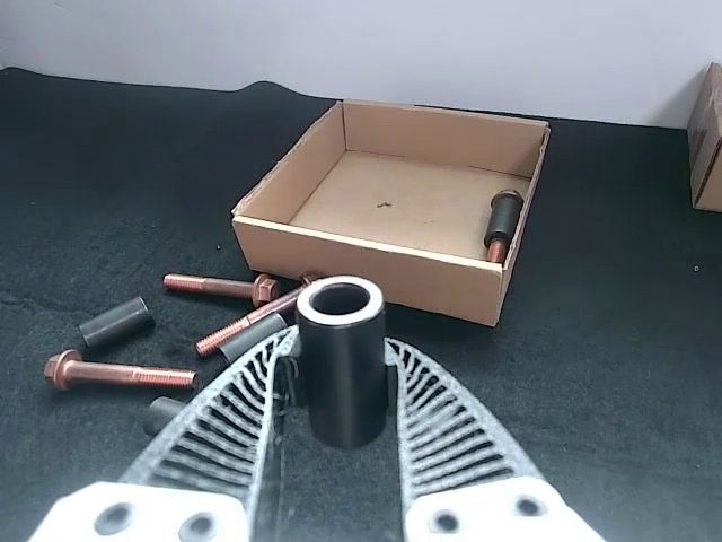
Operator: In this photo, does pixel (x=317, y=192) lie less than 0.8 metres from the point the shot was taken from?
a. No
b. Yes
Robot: b. Yes
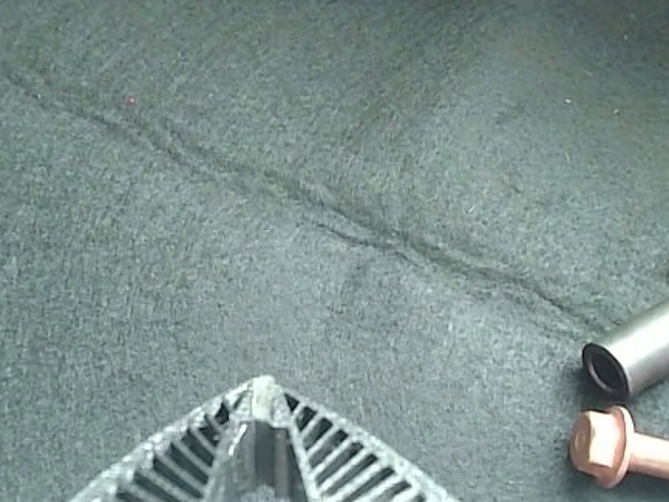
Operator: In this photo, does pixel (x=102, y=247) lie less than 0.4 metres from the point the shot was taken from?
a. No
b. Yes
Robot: b. Yes
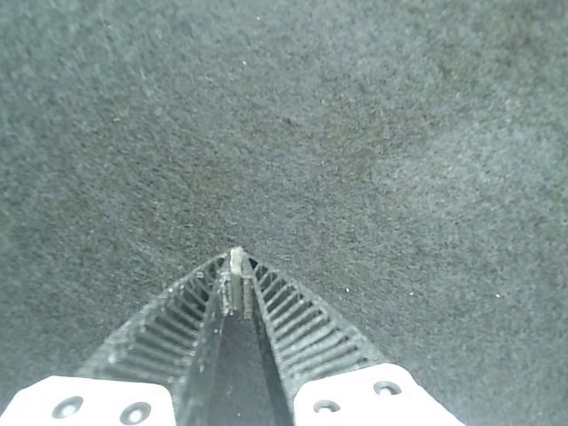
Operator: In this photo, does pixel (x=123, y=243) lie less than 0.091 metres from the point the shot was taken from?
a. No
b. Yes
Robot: a. No
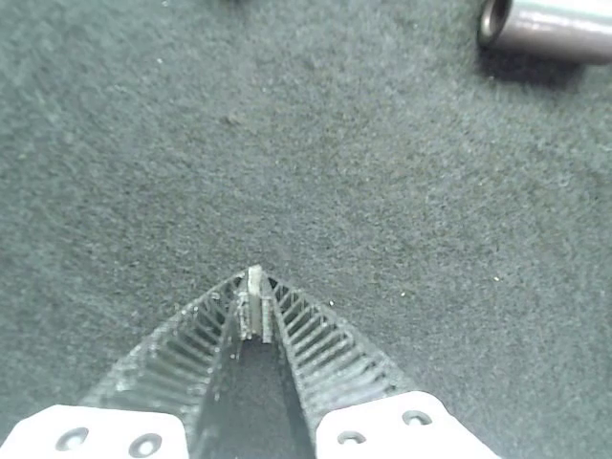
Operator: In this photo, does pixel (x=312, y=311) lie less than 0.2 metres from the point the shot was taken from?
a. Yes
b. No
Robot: a. Yes
